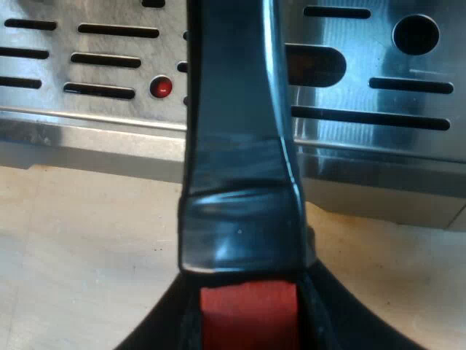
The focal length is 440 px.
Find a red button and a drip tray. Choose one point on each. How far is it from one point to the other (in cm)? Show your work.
Red button: at (161, 87), depth ≈ 20.9 cm
Drip tray: at (378, 81), depth ≈ 19.1 cm
Difference across the image ≈ 9.6 cm
Depth difference = 20.9 - 19.1 = 1.8 cm
Distance = √(difference across the image² + depth difference²) = √(9.6² + 1.8²) = 9.8 cm
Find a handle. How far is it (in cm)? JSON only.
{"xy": [237, 146], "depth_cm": 9.2}
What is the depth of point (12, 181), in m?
0.275
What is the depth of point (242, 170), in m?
0.091
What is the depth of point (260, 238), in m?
0.087
